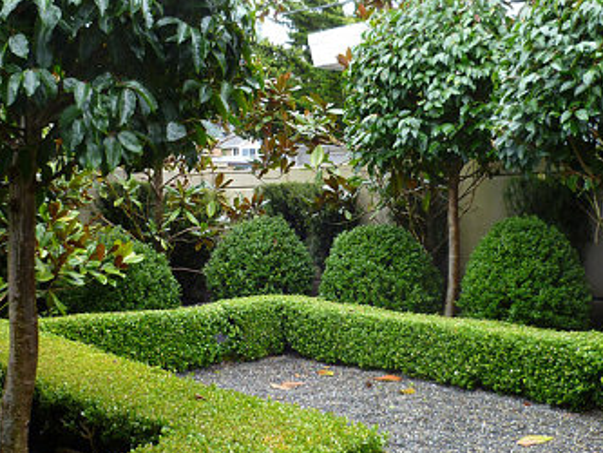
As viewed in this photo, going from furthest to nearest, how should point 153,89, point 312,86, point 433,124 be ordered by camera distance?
point 312,86, point 433,124, point 153,89

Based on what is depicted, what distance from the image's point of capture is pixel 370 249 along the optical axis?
271 inches

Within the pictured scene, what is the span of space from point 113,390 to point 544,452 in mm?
2353

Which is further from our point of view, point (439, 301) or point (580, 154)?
point (439, 301)

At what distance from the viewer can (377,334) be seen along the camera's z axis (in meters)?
6.18

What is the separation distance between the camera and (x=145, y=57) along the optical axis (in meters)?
2.71

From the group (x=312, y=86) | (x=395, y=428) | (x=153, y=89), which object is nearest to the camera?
(x=153, y=89)

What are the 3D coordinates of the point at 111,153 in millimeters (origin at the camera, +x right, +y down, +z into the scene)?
(-625, -241, 2457)

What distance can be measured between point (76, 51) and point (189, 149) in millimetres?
646

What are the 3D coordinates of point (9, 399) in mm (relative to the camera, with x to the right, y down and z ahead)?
(-1172, 695, 3016)

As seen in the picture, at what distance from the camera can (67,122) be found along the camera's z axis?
241 centimetres

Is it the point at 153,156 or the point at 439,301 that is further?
the point at 439,301

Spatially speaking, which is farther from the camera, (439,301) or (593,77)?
(439,301)

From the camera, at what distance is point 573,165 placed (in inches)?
223

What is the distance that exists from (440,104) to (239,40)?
3393 millimetres

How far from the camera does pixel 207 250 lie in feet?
30.2

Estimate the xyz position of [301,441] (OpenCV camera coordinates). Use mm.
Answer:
(-1, 794, 2824)

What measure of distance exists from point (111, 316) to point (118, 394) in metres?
2.63

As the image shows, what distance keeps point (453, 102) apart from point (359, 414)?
2.68 m

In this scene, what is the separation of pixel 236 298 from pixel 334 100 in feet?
10.2

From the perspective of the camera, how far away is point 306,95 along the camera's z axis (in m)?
8.90

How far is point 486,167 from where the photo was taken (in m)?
6.80

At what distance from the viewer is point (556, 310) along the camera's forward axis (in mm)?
5906
